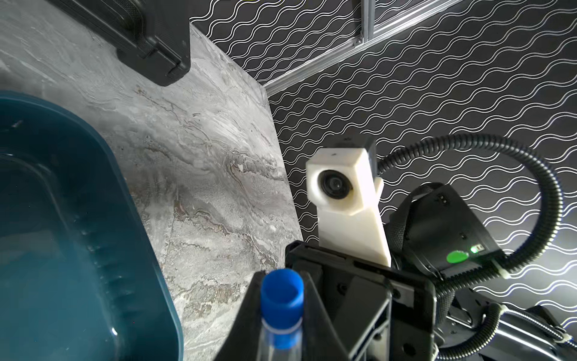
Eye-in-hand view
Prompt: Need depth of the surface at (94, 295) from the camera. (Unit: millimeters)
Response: 183 mm

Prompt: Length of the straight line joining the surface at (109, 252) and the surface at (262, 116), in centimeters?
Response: 56.1 cm

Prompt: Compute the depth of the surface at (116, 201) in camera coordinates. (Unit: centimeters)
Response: 17.0 cm

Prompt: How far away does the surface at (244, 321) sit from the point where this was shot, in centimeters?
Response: 6.5 cm

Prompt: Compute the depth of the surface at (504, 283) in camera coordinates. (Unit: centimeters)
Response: 52.4 cm

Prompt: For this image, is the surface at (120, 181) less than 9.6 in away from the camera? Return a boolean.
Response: true

